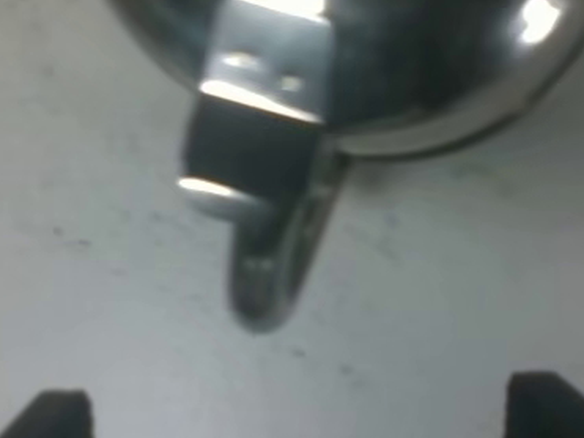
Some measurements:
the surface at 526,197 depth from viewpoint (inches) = 8.3
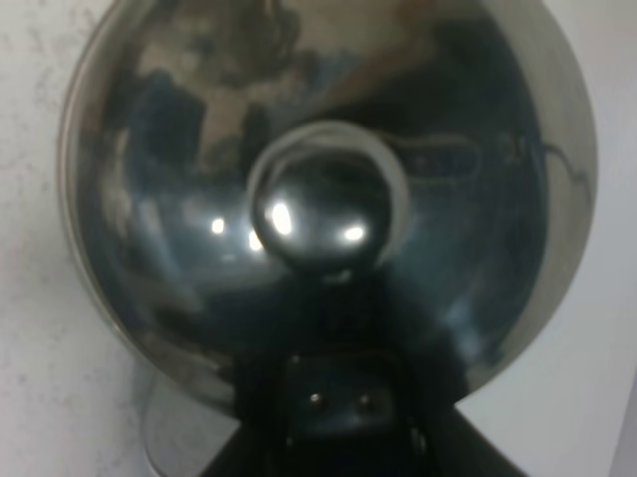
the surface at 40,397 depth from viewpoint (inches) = 7.9
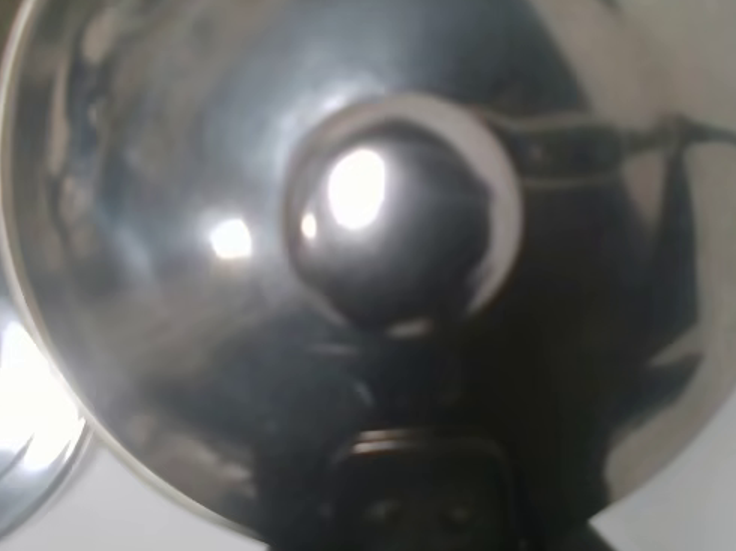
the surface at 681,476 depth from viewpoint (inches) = 12.2
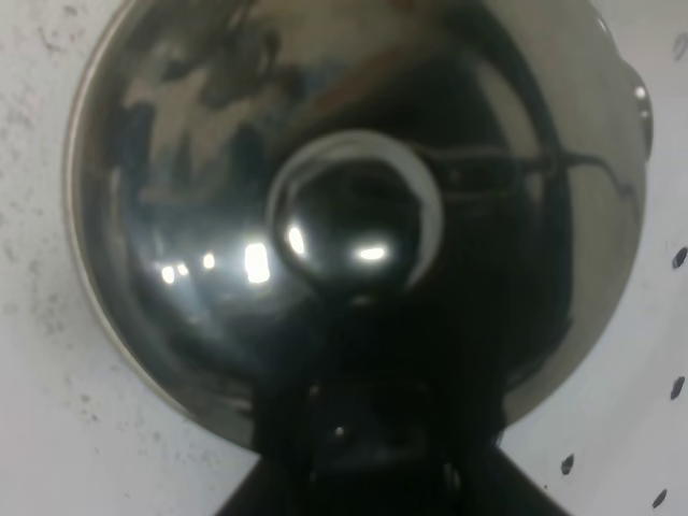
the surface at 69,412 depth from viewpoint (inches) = 7.2
